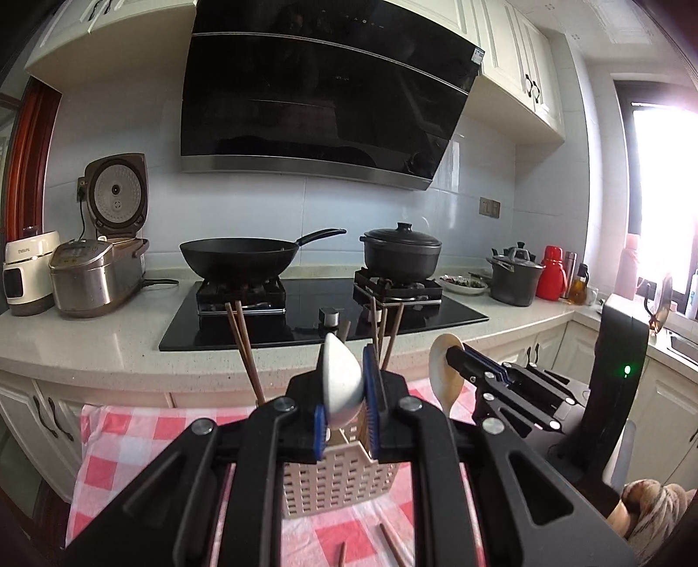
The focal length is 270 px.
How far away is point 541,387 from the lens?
0.480ft

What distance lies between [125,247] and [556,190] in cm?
180.8

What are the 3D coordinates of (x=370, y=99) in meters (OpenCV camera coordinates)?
(0.067, -0.573, 0.676)

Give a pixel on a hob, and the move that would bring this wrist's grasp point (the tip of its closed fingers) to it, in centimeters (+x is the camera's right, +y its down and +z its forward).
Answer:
(323, 314), offset (-5.0, 2.2, 42.1)

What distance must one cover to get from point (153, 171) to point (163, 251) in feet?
0.959

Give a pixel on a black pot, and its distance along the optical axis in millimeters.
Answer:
[402,257], 701 millimeters

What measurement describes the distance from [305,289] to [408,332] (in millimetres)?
369

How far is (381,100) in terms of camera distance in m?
0.685

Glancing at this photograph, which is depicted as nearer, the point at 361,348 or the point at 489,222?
the point at 361,348

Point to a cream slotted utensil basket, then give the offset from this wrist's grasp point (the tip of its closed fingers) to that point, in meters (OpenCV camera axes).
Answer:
[340, 480], offset (-0.007, 0.165, 0.096)

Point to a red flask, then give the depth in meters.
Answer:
(552, 273), 0.916 meters

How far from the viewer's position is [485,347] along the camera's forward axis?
23.21 inches

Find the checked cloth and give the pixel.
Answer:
[131, 445]

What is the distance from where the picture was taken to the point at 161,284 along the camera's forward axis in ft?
2.392

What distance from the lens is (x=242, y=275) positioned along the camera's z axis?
1.854 feet

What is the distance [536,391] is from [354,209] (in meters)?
0.940

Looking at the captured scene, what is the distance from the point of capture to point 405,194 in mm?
1065

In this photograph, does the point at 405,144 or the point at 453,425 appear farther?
the point at 405,144

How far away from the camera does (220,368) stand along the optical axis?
38.0 centimetres

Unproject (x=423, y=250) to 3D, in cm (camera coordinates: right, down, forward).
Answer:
(20.0, -9.7, 69.3)

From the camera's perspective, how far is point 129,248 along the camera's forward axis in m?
0.544

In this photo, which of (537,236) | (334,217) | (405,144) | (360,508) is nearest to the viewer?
(360,508)

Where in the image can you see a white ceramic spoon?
[343,384]
